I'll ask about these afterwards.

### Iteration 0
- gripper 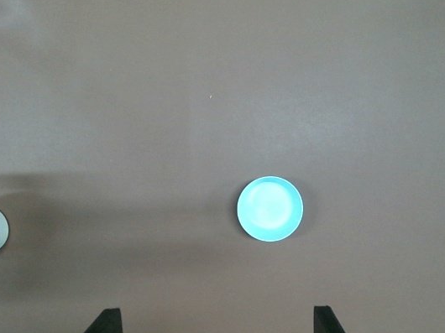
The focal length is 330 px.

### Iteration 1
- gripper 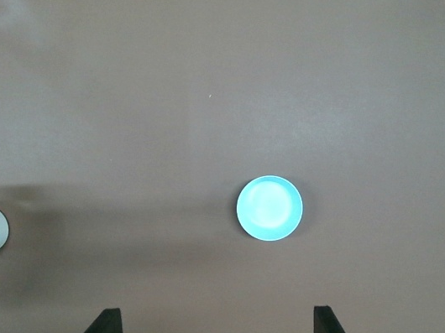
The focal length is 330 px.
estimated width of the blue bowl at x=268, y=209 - 12 cm
